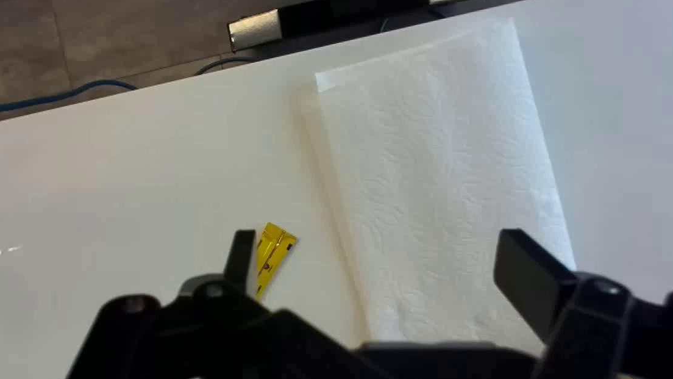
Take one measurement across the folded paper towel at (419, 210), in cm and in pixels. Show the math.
Real size: about 17.6 cm
Opposite edges: (339, 232), (554, 174)
Size in pixels = sqrt((554 - 339)^2 + (232 - 174)^2) = 223 px
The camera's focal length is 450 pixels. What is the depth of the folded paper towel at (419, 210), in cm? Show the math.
Distance = focal length * real size / size in pixels = 450 * 17.6 / 223 = 35.5 cm
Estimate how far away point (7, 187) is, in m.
0.43
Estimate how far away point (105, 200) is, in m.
0.42
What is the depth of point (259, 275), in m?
0.40
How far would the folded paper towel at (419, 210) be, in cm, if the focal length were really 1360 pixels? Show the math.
Distance = focal length * real size / size in pixels = 1360 * 17.6 / 223 = 107.3 cm
